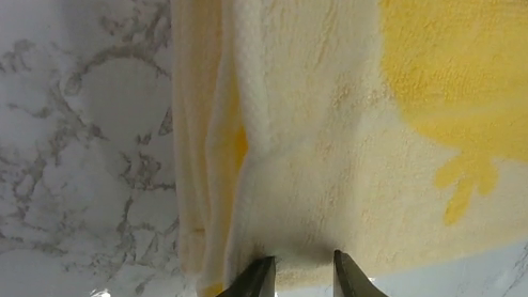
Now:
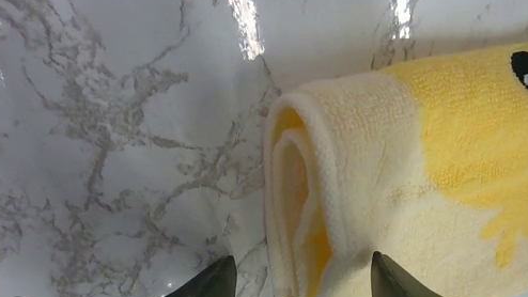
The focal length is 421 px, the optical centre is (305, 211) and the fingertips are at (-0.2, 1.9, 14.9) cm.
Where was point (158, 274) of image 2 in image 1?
[71, 176]
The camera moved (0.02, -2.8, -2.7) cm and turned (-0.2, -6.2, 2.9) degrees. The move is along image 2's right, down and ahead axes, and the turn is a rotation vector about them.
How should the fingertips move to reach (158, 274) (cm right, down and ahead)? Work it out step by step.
In image 1: (71, 176)
Lens distortion: small
Without the rotation = (71, 176) rotated by (0.2, 6.2, -2.9) degrees = (126, 187)
Shift in y = 187 - 274 = -87 px
Pixels from centre = 187 - 211 = -24 px
Depth = (focal length * move down - pixels from centre * move ahead) / shift = (421 * (-2.8) - (-24) * (-2.7)) / (-87) = (-1178.8 - 64.8) / (-87) = -1243.6 / (-87) = 14.3 cm
Right of the camera = (x - centre x) * depth / focal length = (158 - 305) * 14.3 / 421 = -5.0 cm
Down from the camera = (y - centre y) * depth / focal length = (274 - 211) * 14.3 / 421 = 2.1 cm
From the fingertips = (right, down, depth) - fingertips = (-5.0, 2.1, 14.3) - (-0.2, 1.9, 14.9) = (-4.8, 0.2, -0.6) cm
Would the fingertips close on that exact spot? maybe
